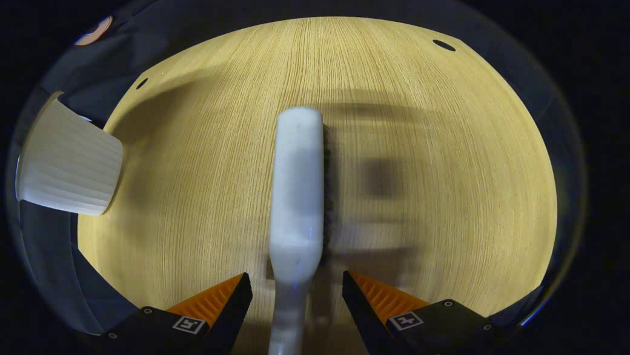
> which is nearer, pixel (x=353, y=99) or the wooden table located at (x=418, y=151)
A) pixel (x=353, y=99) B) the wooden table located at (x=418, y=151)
B
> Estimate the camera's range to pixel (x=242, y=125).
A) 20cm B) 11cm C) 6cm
A
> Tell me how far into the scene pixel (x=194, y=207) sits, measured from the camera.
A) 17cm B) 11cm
A
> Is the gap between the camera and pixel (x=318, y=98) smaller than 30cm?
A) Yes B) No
A
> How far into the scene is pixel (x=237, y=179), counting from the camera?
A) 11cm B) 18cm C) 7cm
B
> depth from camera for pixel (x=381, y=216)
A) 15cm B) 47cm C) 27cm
A
